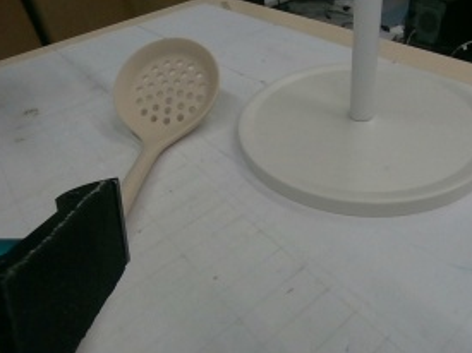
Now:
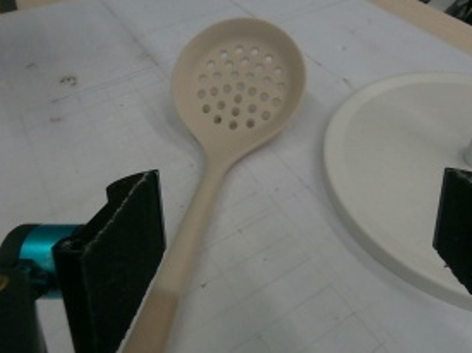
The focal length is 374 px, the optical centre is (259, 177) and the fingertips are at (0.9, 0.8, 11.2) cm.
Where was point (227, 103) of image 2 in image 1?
[160, 105]
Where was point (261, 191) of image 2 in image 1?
[190, 163]
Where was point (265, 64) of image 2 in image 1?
[188, 71]
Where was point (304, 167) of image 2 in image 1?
[225, 142]
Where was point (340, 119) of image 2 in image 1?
[253, 105]
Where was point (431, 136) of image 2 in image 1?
[326, 106]
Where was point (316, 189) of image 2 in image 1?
[234, 156]
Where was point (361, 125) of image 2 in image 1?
[269, 106]
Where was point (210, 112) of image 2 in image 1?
[147, 114]
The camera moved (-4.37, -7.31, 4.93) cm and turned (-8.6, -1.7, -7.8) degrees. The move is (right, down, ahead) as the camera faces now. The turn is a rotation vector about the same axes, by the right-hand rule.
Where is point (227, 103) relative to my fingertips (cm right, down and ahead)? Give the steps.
In image 1: (160, 105)
Lens distortion: small
Corrected for the turn = (160, 105) rotated by (8.6, 1.7, 7.8) degrees = (183, 33)
Disparity in y = 33 − 103 = -70 px
Pixels from centre = 33 − 177 = -144 px
Depth = (focal length × move down − pixels from centre × move ahead) / disparity = (374 × (-7.31) − (-144) × 4.93) / (-70) = (-2733.94 − (-709.92)) / (-70) = -2024.02 / (-70) = 28.9 cm
Right of the camera = (x − centre x) × depth / focal length = (227 − 259) × 28.9 / 374 = -2.5 cm
Down from the camera = (y − centre y) × depth / focal length = (103 − 177) × 28.9 / 374 = -5.7 cm
Offset = (right, down, depth) − fingertips = (-2.5, -5.7, 28.9) − (0.9, 0.8, 11.2) = (-3.4, -6.5, 17.7) cm
Is that point where the fingertips would close? no
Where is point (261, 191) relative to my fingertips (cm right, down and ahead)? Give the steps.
In image 1: (190, 163)
Lens distortion: small
Corrected for the turn = (190, 163) rotated by (8.6, 1.7, 7.8) degrees = (207, 98)
Disparity in y = 98 − 191 = -93 px
Pixels from centre = 98 − 177 = -79 px
Depth = (focal length × move down − pixels from centre × move ahead) / disparity = (374 × (-7.31) − (-79) × 4.93) / (-93) = (-2733.94 − (-389.47)) / (-93) = -2344.47 / (-93) = 25.2 cm
Right of the camera = (x − centre x) × depth / focal length = (261 − 259) × 25.2 / 374 = 0.1 cm
Down from the camera = (y − centre y) × depth / focal length = (191 − 177) × 25.2 / 374 = 0.9 cm
Offset = (right, down, depth) − fingertips = (0.1, 0.9, 25.2) − (0.9, 0.8, 11.2) = (-0.8, 0.1, 14.0) cm
Is that point where the fingertips would close? no
